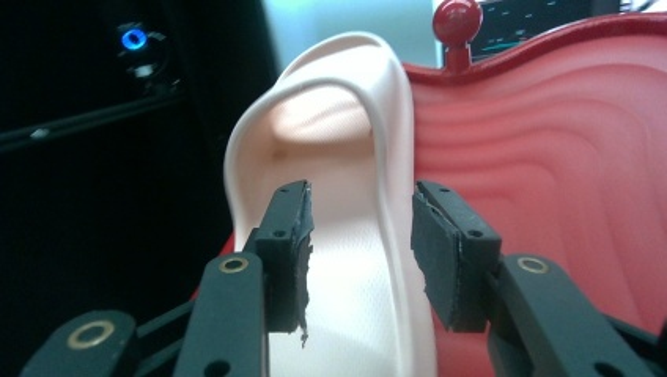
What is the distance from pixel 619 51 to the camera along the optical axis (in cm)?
19.4

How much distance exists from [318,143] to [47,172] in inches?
37.05

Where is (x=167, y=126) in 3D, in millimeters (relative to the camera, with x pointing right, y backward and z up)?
(-519, -1073, 199)

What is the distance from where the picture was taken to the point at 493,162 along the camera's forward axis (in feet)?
0.646

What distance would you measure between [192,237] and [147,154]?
12.90 inches

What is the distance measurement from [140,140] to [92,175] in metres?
0.164

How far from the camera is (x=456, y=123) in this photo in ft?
0.714

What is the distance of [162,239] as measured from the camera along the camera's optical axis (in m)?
1.113

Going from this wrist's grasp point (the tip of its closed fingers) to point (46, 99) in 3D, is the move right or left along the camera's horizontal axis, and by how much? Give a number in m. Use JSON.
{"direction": "left", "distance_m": 0.719}

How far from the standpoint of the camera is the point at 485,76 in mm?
221

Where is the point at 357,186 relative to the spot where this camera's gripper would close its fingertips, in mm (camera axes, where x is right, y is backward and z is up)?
(5, -73, 10)

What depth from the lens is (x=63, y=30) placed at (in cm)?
85.9

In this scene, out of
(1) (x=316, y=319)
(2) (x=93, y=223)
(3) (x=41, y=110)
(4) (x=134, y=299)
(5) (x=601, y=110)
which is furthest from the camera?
(4) (x=134, y=299)

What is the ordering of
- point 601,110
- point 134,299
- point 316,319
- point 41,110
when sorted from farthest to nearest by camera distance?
point 134,299
point 41,110
point 601,110
point 316,319

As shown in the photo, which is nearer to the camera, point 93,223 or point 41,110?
point 41,110

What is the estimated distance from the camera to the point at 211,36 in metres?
1.080

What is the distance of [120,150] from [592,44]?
1092 mm

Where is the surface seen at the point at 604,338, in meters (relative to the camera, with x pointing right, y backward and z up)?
(0.042, -0.052, -0.023)

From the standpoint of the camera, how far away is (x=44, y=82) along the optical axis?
0.836 metres

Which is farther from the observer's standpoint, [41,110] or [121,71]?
[121,71]

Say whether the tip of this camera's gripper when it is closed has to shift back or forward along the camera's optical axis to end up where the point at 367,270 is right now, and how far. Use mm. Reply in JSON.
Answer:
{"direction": "forward", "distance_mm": 43}

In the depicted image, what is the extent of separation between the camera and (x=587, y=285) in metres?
0.148

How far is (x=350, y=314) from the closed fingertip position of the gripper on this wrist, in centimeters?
5.9

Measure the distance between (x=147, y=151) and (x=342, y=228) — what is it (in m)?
1.049

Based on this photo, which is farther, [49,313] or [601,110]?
[49,313]

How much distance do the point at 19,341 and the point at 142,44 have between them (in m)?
0.835

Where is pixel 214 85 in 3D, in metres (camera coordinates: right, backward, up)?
(-0.391, -1.134, 0.346)
